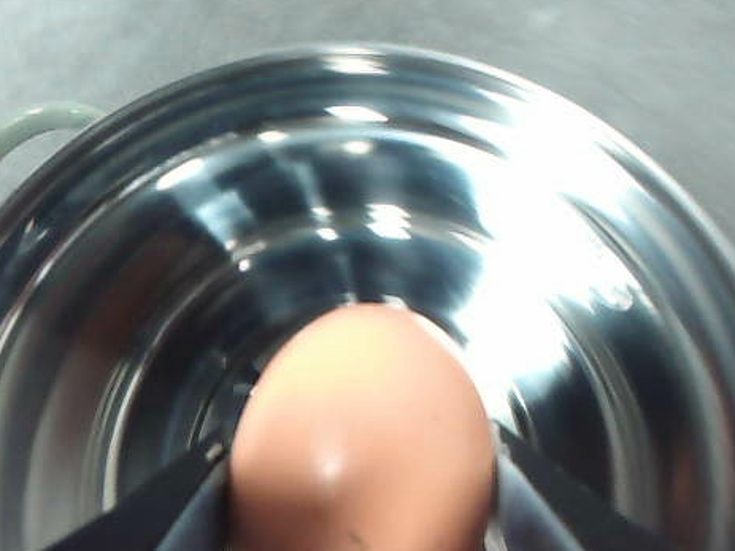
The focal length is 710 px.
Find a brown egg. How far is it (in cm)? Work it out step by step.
Pixel: (364, 464)
Edges: (230, 482), (492, 482)
Apparent size = 492 − 230 = 262 px
Physical size ≈ 4.1 cm
Depth = focal length × physical size ÷ apparent size = 710 × 4.1 ÷ 262 = 11.1 cm
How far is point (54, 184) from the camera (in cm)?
21.1
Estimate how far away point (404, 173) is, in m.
0.226
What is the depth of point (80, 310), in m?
0.229
